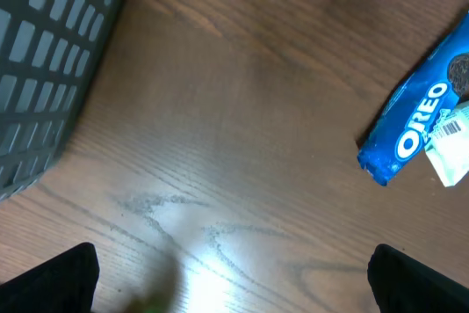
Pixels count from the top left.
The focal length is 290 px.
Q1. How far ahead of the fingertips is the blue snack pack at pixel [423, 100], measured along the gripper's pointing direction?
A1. 22.1 centimeters

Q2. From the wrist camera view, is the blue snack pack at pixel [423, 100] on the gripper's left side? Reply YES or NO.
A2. NO

